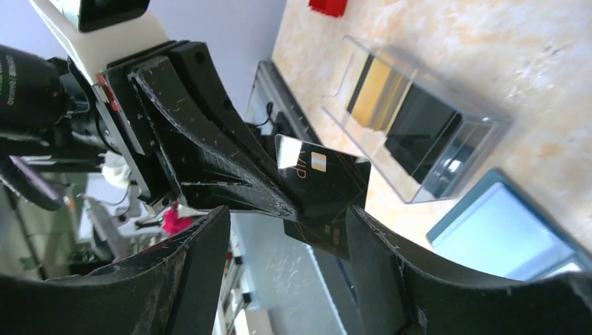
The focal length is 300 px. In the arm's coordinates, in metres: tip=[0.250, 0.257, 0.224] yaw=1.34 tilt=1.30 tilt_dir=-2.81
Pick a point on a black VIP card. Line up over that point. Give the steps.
Black VIP card: pixel (323, 174)
Where the gripper would land: (510, 205)
Error right in the image: about -0.007 m
Error up in the image: about 0.020 m
Image right, in the arm's axes = (cos(yaw), sin(yaw)) = (cos(1.34), sin(1.34)) = (0.229, 0.973)
Image up, in the arm's axes = (-sin(yaw), cos(yaw)) = (-0.973, 0.229)
Move = error right * image right + error up * image up = -0.007 * (0.229, 0.973) + 0.020 * (-0.973, 0.229) = (-0.021, -0.002) m
Goal = tip + move = (0.250, 0.257) + (-0.021, -0.002) = (0.229, 0.255) m
Distance to move = sqrt((-0.021)^2 + (-0.002)^2) = 0.021 m
Already lined up (within 0.02 m)? 0.021 >= 0.02, so no
